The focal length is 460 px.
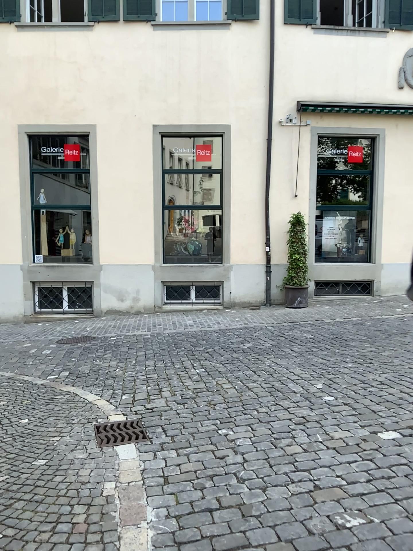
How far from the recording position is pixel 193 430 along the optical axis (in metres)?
3.65

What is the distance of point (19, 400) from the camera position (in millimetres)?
4539

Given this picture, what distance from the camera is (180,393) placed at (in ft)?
15.2

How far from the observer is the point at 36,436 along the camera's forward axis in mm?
3625

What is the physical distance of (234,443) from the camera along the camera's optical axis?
3354 millimetres

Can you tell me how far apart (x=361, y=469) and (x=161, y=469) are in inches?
49.9

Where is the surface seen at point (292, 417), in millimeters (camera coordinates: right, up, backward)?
(701, -1181, -3766)

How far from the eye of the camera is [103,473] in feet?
9.82

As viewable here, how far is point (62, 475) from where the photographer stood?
2.97m

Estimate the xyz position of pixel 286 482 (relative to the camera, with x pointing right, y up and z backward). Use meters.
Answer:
(0.47, -1.24, -2.74)

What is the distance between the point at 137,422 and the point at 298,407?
1.40 meters

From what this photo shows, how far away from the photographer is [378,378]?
4.59 meters

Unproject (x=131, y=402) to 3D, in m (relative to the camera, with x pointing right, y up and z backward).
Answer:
(-0.73, -1.24, -4.42)

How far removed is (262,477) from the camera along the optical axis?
2.81m
